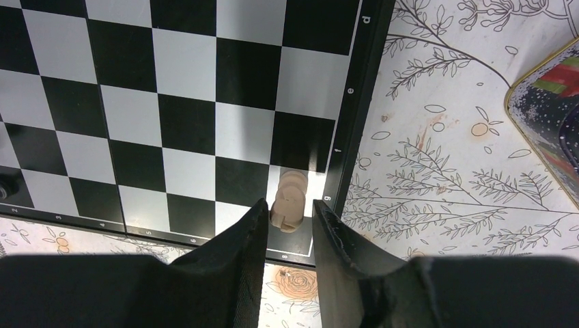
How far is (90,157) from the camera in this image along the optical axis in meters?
0.179

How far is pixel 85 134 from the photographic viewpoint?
6.75 inches

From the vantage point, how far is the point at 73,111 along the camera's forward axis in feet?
0.542

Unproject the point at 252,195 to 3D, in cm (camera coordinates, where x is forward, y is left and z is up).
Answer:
(18.0, 2.4, -1.7)

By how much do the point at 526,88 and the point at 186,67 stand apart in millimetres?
168

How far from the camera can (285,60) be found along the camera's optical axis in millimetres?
142

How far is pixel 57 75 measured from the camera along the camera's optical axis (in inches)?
6.15

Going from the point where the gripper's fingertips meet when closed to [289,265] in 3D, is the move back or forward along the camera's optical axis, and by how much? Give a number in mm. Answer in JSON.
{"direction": "forward", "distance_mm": 55}

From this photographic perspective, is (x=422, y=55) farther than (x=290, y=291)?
No

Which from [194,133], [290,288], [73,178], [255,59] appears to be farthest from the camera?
[290,288]

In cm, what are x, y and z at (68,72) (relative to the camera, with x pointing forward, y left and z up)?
(15.5, 11.9, 5.0)

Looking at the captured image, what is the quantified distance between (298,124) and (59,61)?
12.9 centimetres

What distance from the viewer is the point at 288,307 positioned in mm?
249

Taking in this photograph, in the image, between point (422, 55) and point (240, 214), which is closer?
point (422, 55)

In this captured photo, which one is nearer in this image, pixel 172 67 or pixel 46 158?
pixel 172 67

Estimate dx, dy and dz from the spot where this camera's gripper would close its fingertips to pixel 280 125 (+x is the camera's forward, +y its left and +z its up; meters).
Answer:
(0.008, 0.005, 0.041)

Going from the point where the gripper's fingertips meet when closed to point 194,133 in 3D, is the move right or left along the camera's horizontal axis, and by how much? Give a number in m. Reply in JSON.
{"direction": "left", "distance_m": 0.053}

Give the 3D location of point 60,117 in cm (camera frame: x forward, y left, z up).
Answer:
(16.8, 13.3, 2.9)

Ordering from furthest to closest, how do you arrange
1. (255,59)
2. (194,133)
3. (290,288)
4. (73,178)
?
(290,288) > (73,178) > (194,133) > (255,59)

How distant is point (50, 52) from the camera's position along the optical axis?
0.151 meters

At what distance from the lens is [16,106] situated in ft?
0.550

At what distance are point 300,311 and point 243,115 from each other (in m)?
0.178

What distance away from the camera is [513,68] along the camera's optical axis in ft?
0.486

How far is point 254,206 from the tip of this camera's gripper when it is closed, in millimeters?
27

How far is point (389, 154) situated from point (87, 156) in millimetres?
183

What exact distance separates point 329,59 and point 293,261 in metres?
0.133

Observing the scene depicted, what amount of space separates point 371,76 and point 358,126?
26 mm
